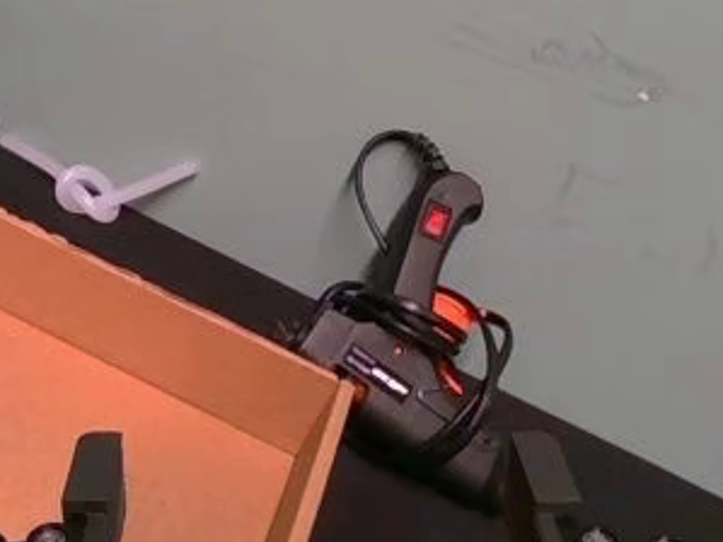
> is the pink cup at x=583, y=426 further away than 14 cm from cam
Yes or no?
This photo doesn't show any pink cup.
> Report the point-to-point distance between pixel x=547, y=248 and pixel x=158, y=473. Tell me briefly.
The real-world distance between pixel x=547, y=248 and pixel x=158, y=473 is approximately 18.8 cm.
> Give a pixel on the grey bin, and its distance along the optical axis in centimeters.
I'd need a view that shows the grey bin, and this one doesn't.
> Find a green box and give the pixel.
This image doesn't seem to have a green box in it.
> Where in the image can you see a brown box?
x=85, y=284
